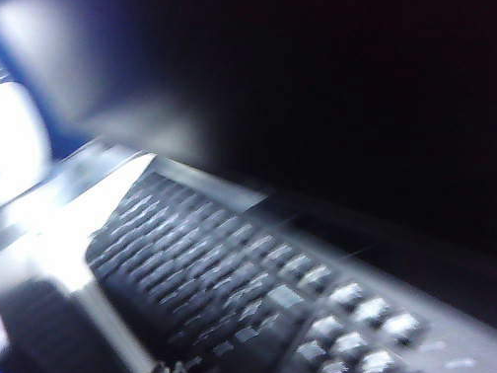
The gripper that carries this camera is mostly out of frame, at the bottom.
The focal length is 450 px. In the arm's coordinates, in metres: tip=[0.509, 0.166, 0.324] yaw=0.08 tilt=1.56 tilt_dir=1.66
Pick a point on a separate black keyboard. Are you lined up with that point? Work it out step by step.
Separate black keyboard: pixel (283, 294)
Spot straight below the gripper: below the picture
Gap right in the picture ≈ 0.012 m
Gap up in the picture ≈ 0.175 m
Picture right, in the arm's axes = (cos(yaw), sin(yaw)) = (cos(0.08), sin(0.08)) = (0.997, 0.080)
Picture up, in the arm's axes = (-sin(yaw), cos(yaw)) = (-0.080, 0.997)
Move = gap right * picture right + gap up * picture up = 0.012 * (0.997, 0.080) + 0.175 * (-0.080, 0.997) = (-0.002, 0.175) m
New position = tip + move = (0.509, 0.166) + (-0.002, 0.175) = (0.507, 0.341) m
Length of the move = sqrt((-0.002)^2 + 0.175^2) = 0.175 m
Lined up (within 0.02 m)? 0.175 >= 0.02, so no
